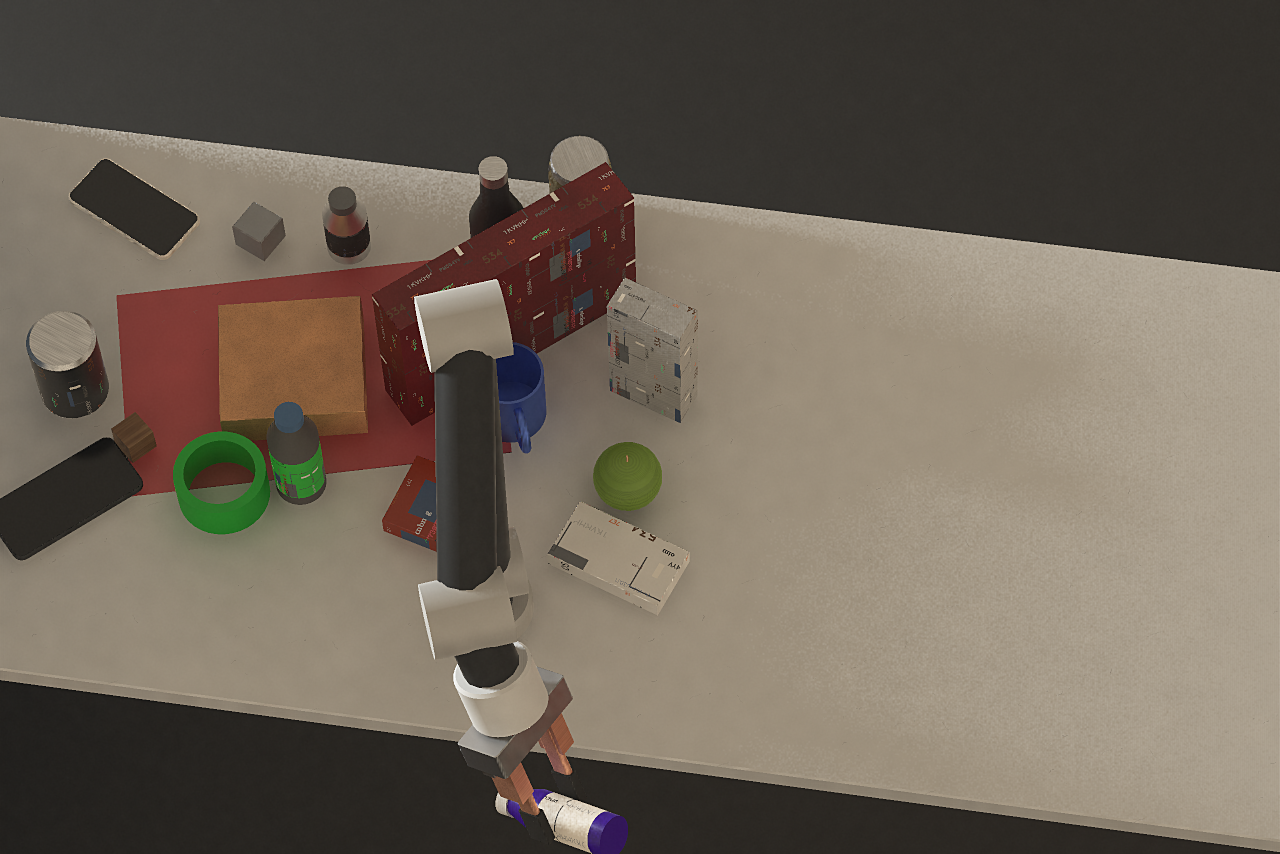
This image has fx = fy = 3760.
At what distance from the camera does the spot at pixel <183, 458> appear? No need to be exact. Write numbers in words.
Three hundred ninety-seven centimetres.
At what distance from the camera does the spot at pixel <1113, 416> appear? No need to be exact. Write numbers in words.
Four hundred four centimetres.
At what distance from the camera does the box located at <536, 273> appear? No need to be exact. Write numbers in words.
Three hundred ninety-four centimetres.
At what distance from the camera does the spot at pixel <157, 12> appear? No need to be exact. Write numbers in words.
Five hundred thirty-eight centimetres.
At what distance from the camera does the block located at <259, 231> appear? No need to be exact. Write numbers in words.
Four hundred twelve centimetres.
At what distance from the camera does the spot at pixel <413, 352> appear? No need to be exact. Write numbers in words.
Three hundred ninety-two centimetres.
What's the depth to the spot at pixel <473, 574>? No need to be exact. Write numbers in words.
Three hundred thirty-six centimetres.
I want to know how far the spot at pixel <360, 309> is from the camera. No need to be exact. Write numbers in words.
Four hundred six centimetres.
